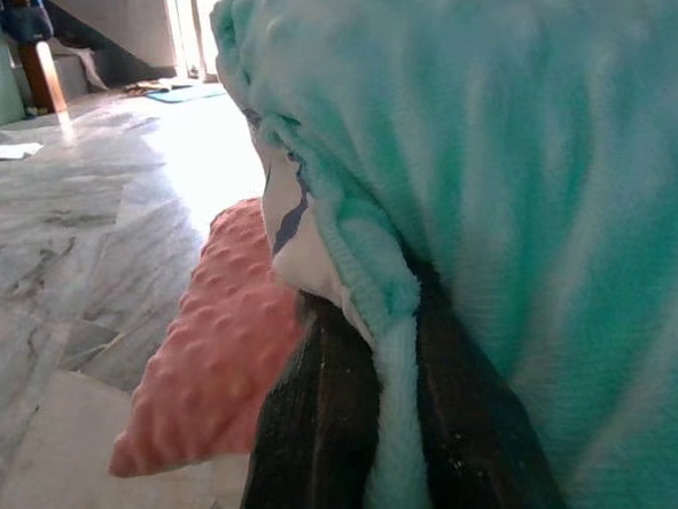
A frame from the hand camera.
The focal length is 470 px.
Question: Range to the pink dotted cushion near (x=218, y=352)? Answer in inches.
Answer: 8.9 inches

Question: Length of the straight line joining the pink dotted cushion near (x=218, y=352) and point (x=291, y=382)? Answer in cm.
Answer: 17.1 centimeters

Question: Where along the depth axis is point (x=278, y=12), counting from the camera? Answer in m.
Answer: 0.123 meters

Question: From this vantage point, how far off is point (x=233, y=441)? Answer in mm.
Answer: 208 millimeters

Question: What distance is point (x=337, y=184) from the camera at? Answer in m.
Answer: 0.093 meters

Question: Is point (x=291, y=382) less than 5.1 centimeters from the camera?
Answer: no

